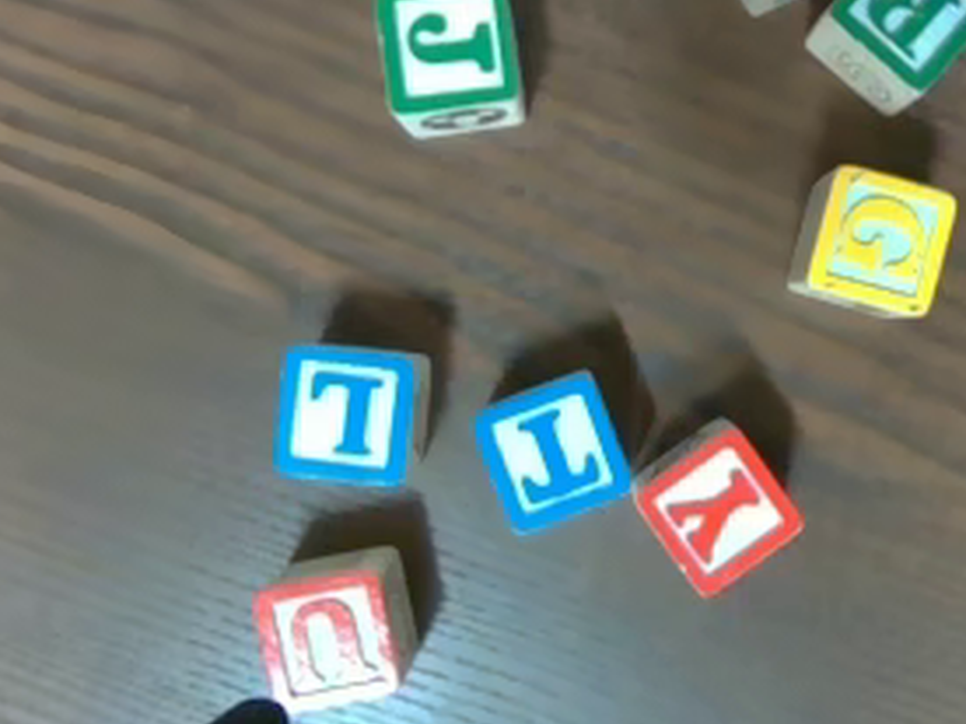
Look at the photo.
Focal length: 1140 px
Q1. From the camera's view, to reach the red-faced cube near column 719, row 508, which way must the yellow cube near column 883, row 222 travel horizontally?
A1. Left.

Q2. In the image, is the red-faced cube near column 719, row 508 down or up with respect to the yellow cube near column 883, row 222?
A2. Down.

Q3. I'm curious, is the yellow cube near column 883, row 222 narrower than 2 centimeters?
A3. No.

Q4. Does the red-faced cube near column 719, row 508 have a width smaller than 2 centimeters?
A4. No.

